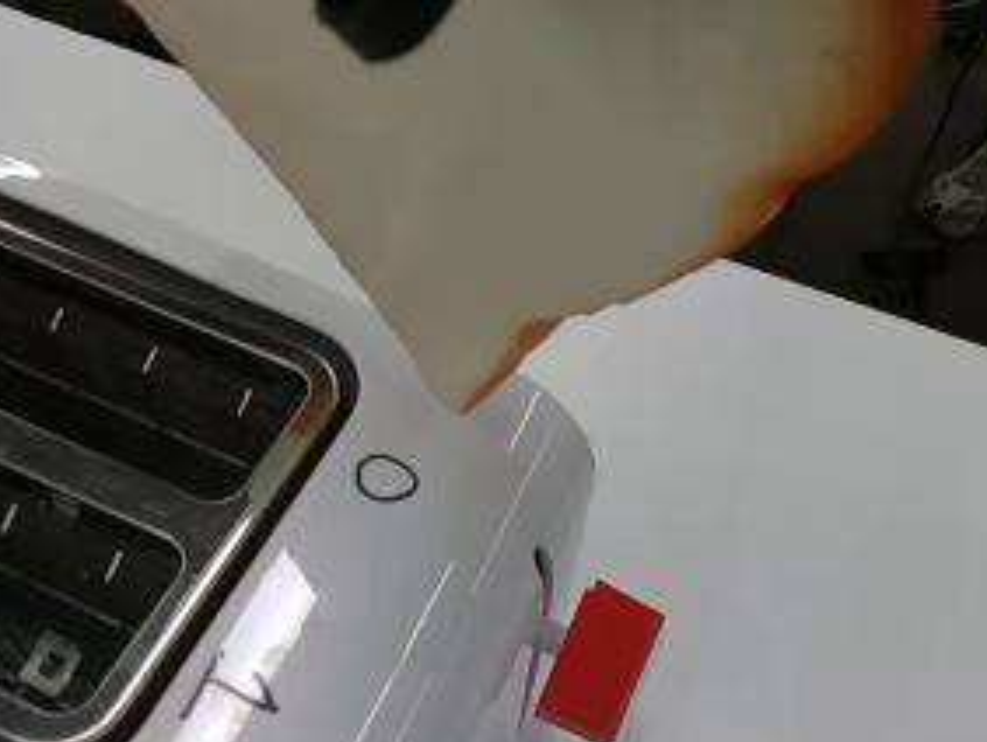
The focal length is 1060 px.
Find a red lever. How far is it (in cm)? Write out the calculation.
Pixel: (614, 631)
Edges: (573, 729), (629, 597)
Span in pixels = sqrt((629 - 573)**2 + (729 - 597)**2) = 143 px
Real span ~ 3.3 cm
Depth = focal length * real span / span in pixels = 1060 * 3.3 / 143 = 24.5 cm
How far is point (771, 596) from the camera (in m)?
0.437
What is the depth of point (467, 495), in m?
0.216
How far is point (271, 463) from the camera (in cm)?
21.4
